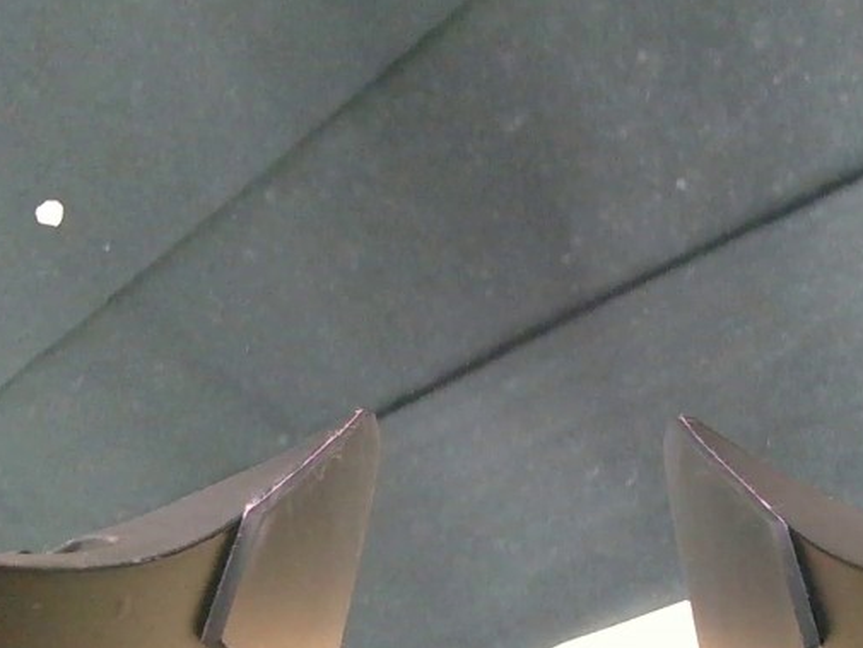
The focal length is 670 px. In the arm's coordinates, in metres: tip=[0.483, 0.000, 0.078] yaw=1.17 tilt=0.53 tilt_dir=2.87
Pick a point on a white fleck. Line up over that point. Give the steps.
White fleck: pixel (50, 212)
Where the gripper would land: (534, 342)
Offset right in the picture: about -0.143 m
Offset up in the picture: about 0.038 m
Picture right, in the arm's axes = (cos(yaw), sin(yaw)) = (cos(1.17), sin(1.17)) = (0.390, 0.921)
Picture up, in the arm's axes = (-sin(yaw), cos(yaw)) = (-0.921, 0.390)
Move = offset right * picture right + offset up * picture up = -0.143 * (0.390, 0.921) + 0.038 * (-0.921, 0.390) = (-0.091, -0.117) m
Target = tip + move = (0.483, 0.000) + (-0.091, -0.117) = (0.392, -0.117) m
Distance to move = sqrt((-0.091)^2 + (-0.117)^2) = 0.148 m
Lined up before moving (within 0.02 m)? 0.148 >= 0.02, so no
